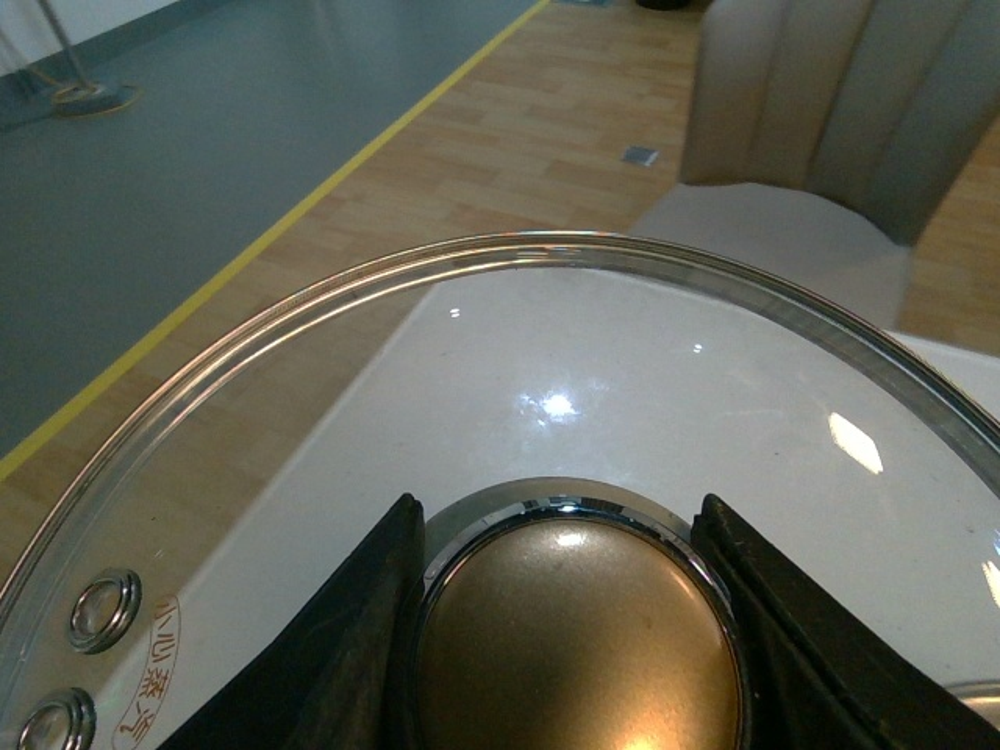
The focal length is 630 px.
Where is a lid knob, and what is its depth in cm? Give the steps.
Pixel: (578, 696)
Opposite edges: (422, 633), (727, 633)
Size in the image = 727 - 422 = 305 px
Physical size: about 3.7 cm
Distance = focal length * physical size / size in the image = 630 * 3.7 / 305 = 7.6 cm
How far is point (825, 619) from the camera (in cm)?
7.0
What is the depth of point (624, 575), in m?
0.079
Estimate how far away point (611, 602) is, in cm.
7.8
